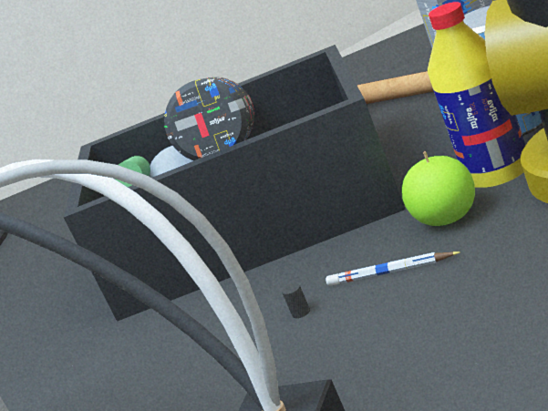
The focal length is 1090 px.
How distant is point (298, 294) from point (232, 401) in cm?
11.7

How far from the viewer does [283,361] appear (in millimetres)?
883

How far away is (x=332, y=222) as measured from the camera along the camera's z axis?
1041 mm

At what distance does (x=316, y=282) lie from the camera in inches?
38.60

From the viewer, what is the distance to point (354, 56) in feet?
5.003

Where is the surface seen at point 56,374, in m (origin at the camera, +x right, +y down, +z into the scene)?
(-0.202, 0.157, 1.013)

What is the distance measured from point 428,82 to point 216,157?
367mm

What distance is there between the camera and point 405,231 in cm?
100.2

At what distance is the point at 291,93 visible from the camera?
1.183 metres

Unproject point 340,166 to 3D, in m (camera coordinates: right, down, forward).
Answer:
(0.062, -0.037, 1.019)

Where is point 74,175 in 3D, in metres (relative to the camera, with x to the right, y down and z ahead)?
(-0.133, -0.020, 0.728)

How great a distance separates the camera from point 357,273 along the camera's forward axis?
950 mm

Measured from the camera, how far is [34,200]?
1.490 meters

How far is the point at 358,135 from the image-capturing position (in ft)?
3.310
